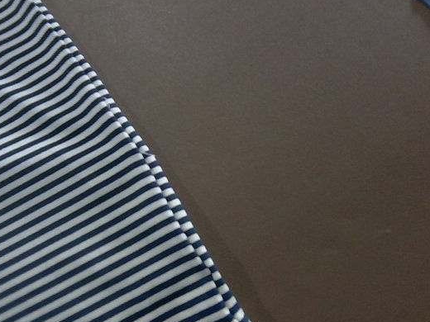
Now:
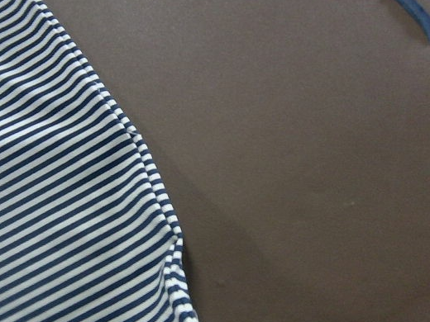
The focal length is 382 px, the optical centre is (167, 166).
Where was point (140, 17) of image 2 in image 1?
[153, 28]
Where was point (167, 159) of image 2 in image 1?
[181, 181]
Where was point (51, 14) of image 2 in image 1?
[57, 24]
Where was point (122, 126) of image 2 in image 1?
[134, 146]
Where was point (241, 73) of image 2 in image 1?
[264, 88]
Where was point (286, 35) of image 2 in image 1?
[312, 47]
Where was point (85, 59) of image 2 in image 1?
[94, 73]
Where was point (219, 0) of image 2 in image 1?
[238, 9]
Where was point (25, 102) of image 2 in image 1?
[28, 119]
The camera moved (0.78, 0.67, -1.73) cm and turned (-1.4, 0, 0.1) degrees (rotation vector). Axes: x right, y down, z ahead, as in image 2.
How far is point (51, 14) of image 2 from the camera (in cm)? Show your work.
In image 1: (57, 24)
Lens distortion: small
With the camera's turn undone = (57, 24) rotated by (1.4, 0, -0.1) degrees = (56, 13)
Shift in x = 56 − 51 = 5 px, too small to triangulate
Depth by eye ≈ 22.8 cm
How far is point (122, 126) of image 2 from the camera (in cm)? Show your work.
In image 1: (134, 146)
Lens distortion: small
With the camera's turn undone = (134, 146) rotated by (1.4, 0, -0.1) degrees = (134, 137)
Shift in x = 134 − 122 = 12 px
Pixels from centre = 134 − 167 = -33 px
Depth = (focal length × move right − pixels from centre × move ahead) ÷ shift = (382 × 0.78 − (-33) × (-1.73)) ÷ 12 = (297.96 − 57.09) ÷ 12 = 240.87 ÷ 12 = 20.1 cm
